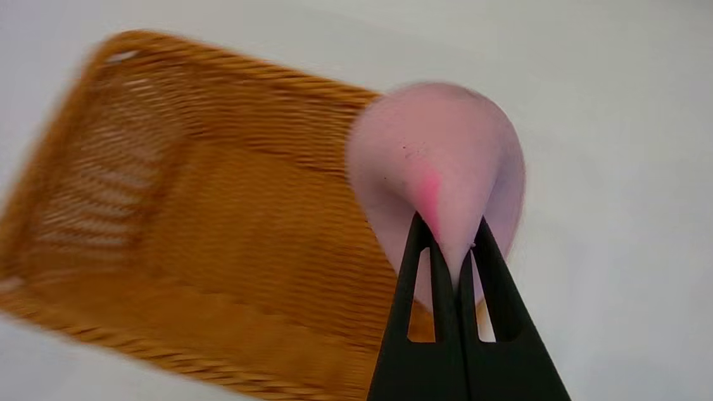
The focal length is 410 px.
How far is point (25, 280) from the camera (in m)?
0.254
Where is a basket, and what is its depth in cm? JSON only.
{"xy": [192, 255], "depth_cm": 31.8}
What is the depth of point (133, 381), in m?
0.294
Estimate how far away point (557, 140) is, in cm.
35.8
